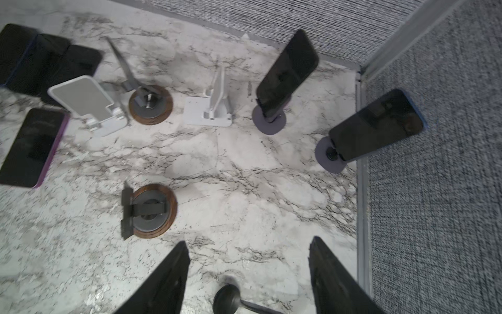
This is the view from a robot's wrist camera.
to get to the small white folding stand at pixel 81,95, which way does the gripper go and how far on each axis
[cm]
28.1 cm to the left, then 2.9 cm up, then 25.8 cm forward.

Q: how far are the fingertips from the phone at pixel 297,61, in cm?
~28.7 cm.

